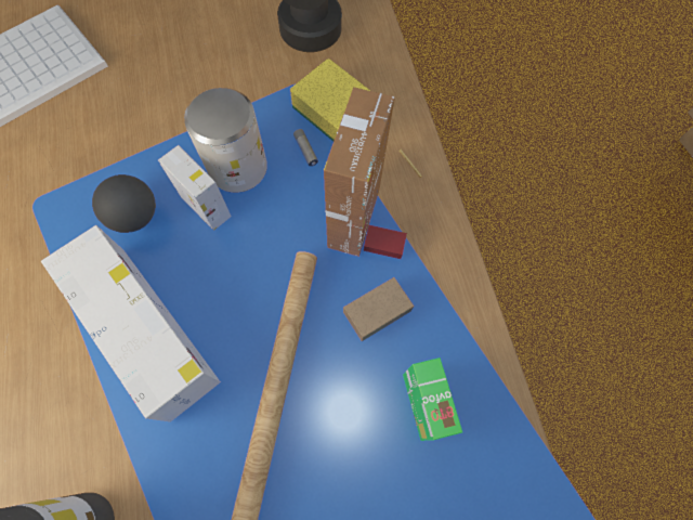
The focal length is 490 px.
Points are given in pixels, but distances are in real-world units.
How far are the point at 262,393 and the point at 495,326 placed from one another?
0.879 ft

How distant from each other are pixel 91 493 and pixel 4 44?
0.595m

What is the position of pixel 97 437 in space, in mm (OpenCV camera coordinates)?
(-257, 183, 504)

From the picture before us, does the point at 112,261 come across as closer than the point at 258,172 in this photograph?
Yes

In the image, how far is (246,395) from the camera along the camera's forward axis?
52.0cm

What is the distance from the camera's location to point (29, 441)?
50.2 centimetres

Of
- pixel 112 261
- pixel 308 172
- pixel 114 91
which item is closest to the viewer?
pixel 112 261

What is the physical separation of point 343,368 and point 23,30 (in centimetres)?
63.6

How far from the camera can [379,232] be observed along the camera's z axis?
0.574 m

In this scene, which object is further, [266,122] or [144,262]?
[266,122]

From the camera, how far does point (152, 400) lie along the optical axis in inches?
17.63

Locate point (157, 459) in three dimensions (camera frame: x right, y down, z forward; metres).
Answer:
(-0.192, 0.203, 0.496)

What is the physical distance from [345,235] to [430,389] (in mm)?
184

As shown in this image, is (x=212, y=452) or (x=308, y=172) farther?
(x=308, y=172)

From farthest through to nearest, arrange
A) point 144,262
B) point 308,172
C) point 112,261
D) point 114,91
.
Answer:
1. point 114,91
2. point 308,172
3. point 144,262
4. point 112,261

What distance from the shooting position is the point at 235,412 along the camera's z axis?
1.685 ft

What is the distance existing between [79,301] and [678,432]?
1342 millimetres

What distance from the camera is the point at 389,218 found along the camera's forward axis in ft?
1.960

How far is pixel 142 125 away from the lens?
0.641m

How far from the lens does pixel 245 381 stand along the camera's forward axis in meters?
0.525

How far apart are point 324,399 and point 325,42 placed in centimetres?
47.6

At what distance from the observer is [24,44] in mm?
664

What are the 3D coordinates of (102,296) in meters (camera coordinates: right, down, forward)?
(-0.241, 0.036, 0.482)
